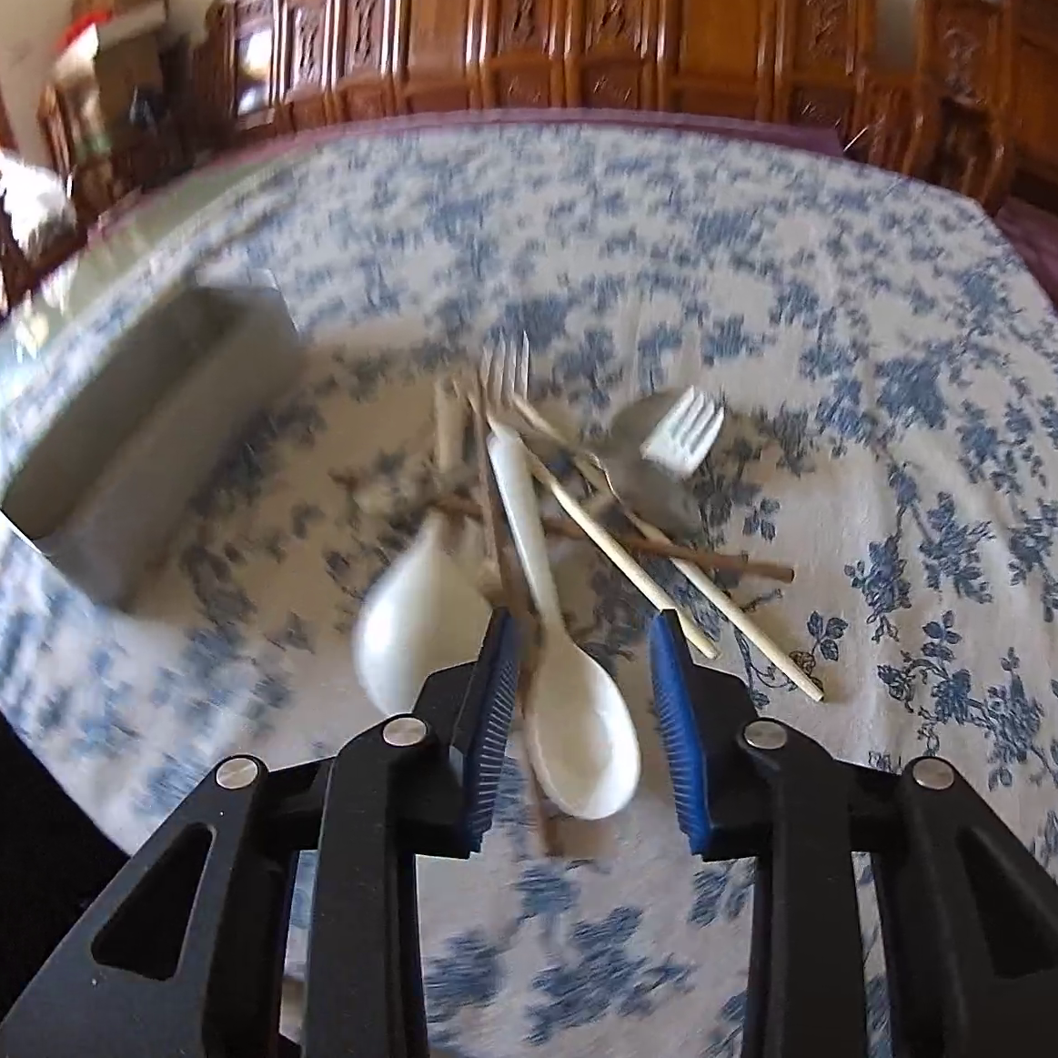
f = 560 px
[request] If a detector's box slid from the metal fork at (503, 361) onto the white plastic fork at (683, 430) by mistake, did it slide right or left?
A) left B) right
[reply] B
[request] A list sorted from nearest to farthest from the camera puts the metal fork at (503, 361) before the white soup spoon at (415, 613). Is that order wrong or correct?
A) correct B) wrong
[reply] B
[request] If you ran a tape measure from the lens to each object, which of the metal fork at (503, 361) or the white soup spoon at (415, 613) would give the larger reading?
A) the metal fork B) the white soup spoon
[reply] A
[request] To swap the places of the white soup spoon at (415, 613) and the long white spoon at (578, 731), which way in the image must the white soup spoon at (415, 613) move, right or left?
A) right B) left
[reply] A
[request] If the picture were mirrored horizontally, on which side of the long white spoon at (578, 731) would the white soup spoon at (415, 613) show up, right or left?
A) left B) right
[reply] B
[request] With left and right reversed by mistake, which of the metal fork at (503, 361) or the white plastic fork at (683, 430) would be picked as 'the one on the right'?
A) the white plastic fork B) the metal fork
[reply] B
